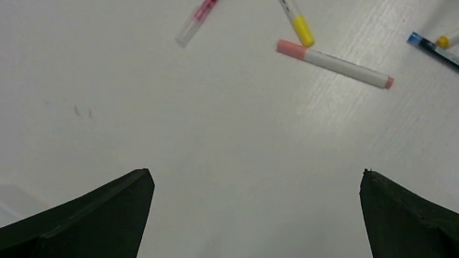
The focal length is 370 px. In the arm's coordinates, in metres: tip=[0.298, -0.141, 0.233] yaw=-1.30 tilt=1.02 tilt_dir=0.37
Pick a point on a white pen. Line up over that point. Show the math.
White pen: at (299, 25)
Going straight down, the gripper lands at: (297, 184)
Error right in the picture ≈ 0.006 m
Error up in the picture ≈ 0.161 m
Picture right, in the arm's axes = (cos(yaw), sin(yaw)) = (cos(-1.30), sin(-1.30)) = (0.267, -0.964)
Picture up, in the arm's axes = (-sin(yaw), cos(yaw)) = (0.964, 0.267)
Move = error right * picture right + error up * picture up = 0.006 * (0.267, -0.964) + 0.161 * (0.964, 0.267) = (0.157, 0.037) m
Goal = tip + move = (0.298, -0.141) + (0.157, 0.037) = (0.455, -0.104) m
Length of the move = sqrt(0.157^2 + 0.037^2) = 0.161 m
Lined up to begin with (within 0.02 m)? 0.161 >= 0.02, so no
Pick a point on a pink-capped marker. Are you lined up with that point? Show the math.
Pink-capped marker: at (285, 47)
Going straight down, the gripper lands at: (297, 184)
Error right in the picture ≈ -0.009 m
Error up in the picture ≈ 0.140 m
Picture right, in the arm's axes = (cos(yaw), sin(yaw)) = (cos(-1.30), sin(-1.30)) = (0.267, -0.964)
Picture up, in the arm's axes = (-sin(yaw), cos(yaw)) = (0.964, 0.267)
Move = error right * picture right + error up * picture up = -0.009 * (0.267, -0.964) + 0.140 * (0.964, 0.267) = (0.133, 0.046) m
Goal = tip + move = (0.298, -0.141) + (0.133, 0.046) = (0.431, -0.095) m
Length of the move = sqrt(0.133^2 + 0.046^2) = 0.141 m
Lined up (within 0.02 m)? 0.141 >= 0.02, so no
